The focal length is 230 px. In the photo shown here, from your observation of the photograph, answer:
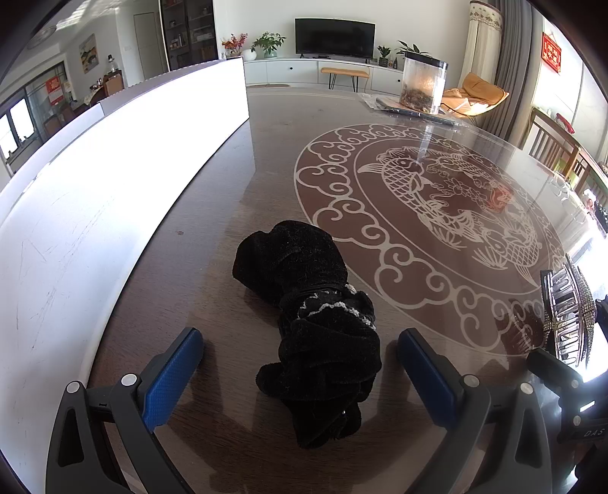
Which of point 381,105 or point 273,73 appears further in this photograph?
point 273,73

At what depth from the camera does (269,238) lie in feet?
0.352

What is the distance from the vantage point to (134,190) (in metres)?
0.127

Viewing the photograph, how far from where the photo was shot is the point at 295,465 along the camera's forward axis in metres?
0.078

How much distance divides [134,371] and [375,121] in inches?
15.74

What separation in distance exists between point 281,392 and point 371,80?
2824 mm

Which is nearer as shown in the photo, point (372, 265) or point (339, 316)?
point (339, 316)

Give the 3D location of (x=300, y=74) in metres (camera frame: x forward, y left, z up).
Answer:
(1.983, -0.024, 2.111)

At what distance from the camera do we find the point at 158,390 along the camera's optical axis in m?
0.062

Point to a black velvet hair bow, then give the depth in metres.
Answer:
[315,323], 0.080 metres

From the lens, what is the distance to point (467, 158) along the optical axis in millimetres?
247

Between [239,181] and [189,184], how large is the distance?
0.171ft

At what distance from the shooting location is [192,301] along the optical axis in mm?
128

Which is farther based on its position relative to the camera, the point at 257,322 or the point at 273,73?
the point at 273,73

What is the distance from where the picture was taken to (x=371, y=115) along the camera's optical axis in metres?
0.309

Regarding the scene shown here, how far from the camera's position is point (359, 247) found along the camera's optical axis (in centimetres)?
15.0

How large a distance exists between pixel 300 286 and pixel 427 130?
36.7 cm

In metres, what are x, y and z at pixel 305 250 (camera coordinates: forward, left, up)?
(0.101, -0.003, 0.005)
